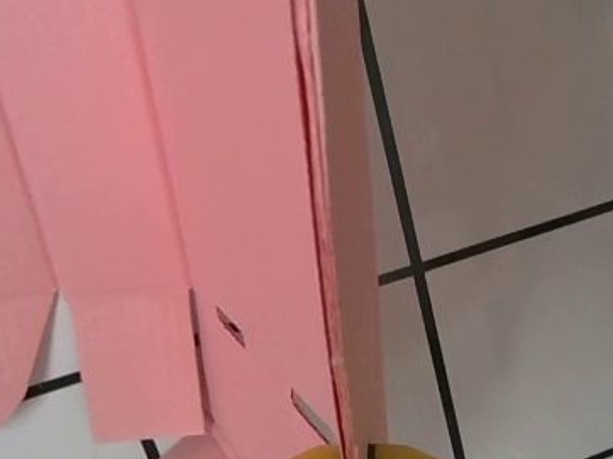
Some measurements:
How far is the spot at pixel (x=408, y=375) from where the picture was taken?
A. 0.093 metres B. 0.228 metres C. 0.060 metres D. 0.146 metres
B
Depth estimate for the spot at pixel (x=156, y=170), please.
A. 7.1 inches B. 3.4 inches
A
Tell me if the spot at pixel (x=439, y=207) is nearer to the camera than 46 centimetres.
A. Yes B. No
A
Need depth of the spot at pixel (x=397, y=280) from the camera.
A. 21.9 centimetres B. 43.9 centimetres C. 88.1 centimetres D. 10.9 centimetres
A
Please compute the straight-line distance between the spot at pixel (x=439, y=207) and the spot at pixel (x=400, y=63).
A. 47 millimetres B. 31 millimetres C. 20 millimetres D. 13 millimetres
A
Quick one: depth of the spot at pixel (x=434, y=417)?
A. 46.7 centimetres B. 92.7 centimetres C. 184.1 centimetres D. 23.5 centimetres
D
